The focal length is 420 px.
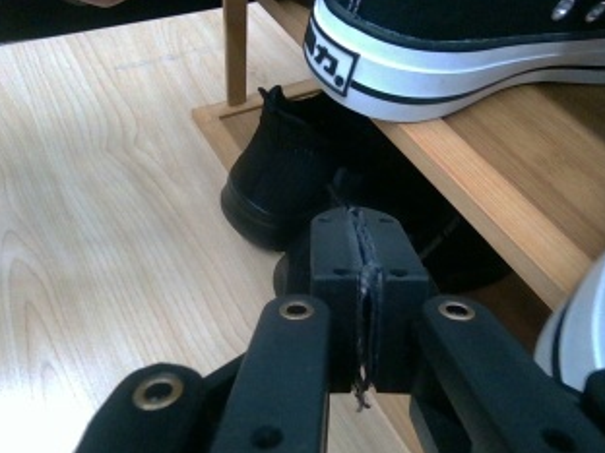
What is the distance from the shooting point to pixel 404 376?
0.082 meters

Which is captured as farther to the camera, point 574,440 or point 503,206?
point 503,206

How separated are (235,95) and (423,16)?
302mm

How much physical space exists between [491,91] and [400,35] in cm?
6.2

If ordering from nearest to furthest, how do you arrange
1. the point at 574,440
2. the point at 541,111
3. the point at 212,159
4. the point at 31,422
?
the point at 574,440 → the point at 541,111 → the point at 31,422 → the point at 212,159

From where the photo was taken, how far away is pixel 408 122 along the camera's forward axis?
0.550ft

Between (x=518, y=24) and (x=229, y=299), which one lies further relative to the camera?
(x=229, y=299)

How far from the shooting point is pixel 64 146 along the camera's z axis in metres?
0.385

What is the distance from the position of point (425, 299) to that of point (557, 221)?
0.102 meters

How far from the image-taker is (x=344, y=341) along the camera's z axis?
83 mm

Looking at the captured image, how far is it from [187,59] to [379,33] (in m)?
0.393

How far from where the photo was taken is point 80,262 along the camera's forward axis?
32.1cm

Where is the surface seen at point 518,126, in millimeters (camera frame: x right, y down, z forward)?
(95, -44, 182)

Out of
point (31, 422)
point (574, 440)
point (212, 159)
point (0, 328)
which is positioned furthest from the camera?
point (212, 159)

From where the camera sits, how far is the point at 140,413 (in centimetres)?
5.4

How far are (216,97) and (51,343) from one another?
284 mm

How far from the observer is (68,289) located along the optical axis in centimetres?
30.7

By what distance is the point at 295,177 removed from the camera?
0.287m

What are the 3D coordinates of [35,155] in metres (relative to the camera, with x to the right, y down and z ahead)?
(-0.236, -0.063, 0.375)

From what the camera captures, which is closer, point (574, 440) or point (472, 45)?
point (574, 440)

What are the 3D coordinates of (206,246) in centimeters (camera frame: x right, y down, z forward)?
(-7.7, 1.6, 34.3)

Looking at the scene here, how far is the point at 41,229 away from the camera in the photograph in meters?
0.333

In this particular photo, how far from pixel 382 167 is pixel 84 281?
231mm
